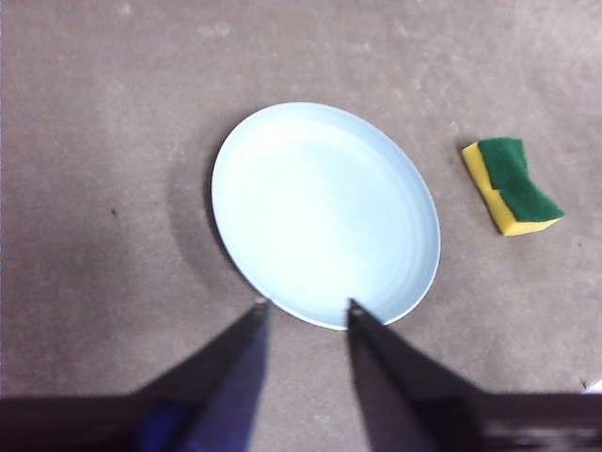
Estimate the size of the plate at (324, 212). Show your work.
Physical size ~ 20.3 cm
Edge pixels: (236, 126), (415, 306)
Size in pixels = sqrt((415 - 236)**2 + (306 - 126)**2) = 254 px
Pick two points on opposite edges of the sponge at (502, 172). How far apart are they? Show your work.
Physical size ~ 10.8 cm
Edge pixels: (483, 140), (536, 230)
Size in pixels = sqrt((536 - 483)**2 + (230 - 140)**2) = 104 px
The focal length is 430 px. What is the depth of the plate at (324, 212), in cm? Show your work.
Distance from the camera = focal length * physical size / size in pixels = 430 * 20.3 / 254 = 34.4 cm
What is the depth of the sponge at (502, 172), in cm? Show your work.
Distance from the camera = focal length * physical size / size in pixels = 430 * 10.8 / 104 = 44.7 cm
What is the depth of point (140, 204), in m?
0.310
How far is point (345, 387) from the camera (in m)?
0.315
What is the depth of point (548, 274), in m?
0.455
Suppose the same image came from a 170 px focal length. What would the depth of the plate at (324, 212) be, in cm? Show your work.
Distance from the camera = focal length * physical size / size in pixels = 170 * 20.3 / 254 = 13.6 cm
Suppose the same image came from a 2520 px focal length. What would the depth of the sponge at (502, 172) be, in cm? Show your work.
Distance from the camera = focal length * physical size / size in pixels = 2520 * 10.8 / 104 = 261.7 cm
